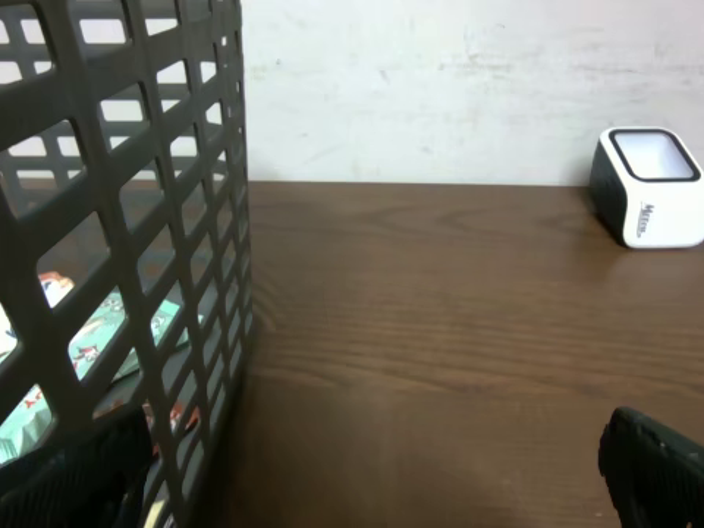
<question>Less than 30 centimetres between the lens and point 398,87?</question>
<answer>No.</answer>
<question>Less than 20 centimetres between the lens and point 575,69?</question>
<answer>No.</answer>
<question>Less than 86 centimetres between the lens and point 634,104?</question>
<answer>Yes.</answer>
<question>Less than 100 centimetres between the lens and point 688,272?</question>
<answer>Yes.</answer>
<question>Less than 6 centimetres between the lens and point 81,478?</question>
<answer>No.</answer>
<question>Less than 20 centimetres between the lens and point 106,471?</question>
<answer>Yes.</answer>
